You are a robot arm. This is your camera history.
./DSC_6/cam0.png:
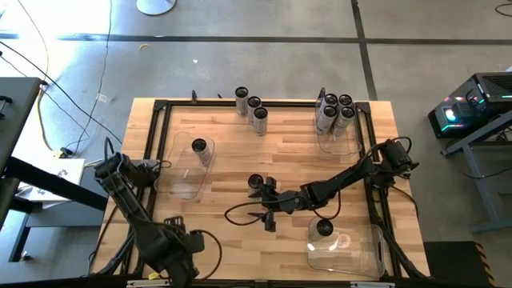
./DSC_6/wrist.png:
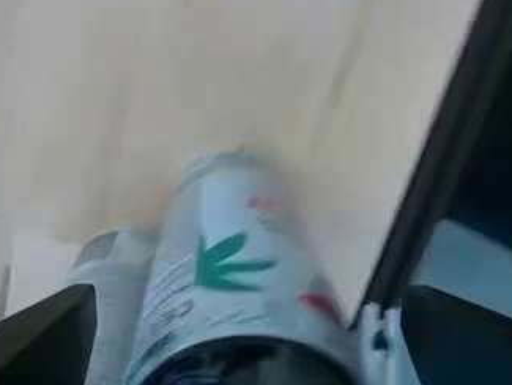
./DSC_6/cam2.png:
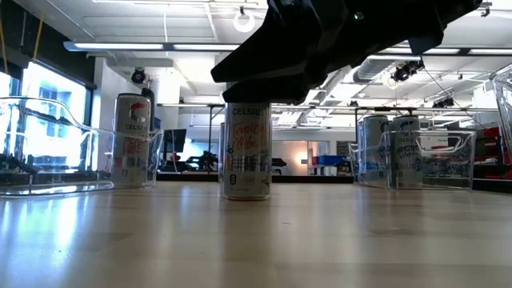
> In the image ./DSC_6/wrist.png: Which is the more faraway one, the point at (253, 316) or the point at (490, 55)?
The point at (490, 55) is farther.
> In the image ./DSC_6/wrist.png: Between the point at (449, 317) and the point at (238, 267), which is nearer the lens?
Should be the point at (449, 317).
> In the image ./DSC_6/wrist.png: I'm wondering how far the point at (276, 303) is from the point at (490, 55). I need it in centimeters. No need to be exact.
roughly 18 cm
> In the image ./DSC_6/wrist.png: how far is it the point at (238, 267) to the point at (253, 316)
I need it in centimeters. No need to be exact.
I get 2 cm.
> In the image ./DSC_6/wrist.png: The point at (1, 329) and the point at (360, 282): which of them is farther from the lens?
My answer is the point at (360, 282).
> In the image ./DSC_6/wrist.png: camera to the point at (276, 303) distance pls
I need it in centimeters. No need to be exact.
Roughly 11 cm.
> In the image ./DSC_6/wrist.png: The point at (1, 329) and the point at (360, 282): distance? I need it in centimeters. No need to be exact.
Around 22 cm, point to point.
